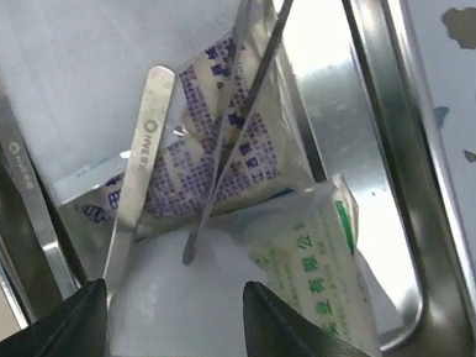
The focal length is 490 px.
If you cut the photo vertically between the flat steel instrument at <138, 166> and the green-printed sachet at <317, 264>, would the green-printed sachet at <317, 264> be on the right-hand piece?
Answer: yes
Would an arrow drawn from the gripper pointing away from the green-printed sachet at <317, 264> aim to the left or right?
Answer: left
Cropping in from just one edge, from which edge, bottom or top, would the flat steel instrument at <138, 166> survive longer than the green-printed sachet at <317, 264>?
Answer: bottom
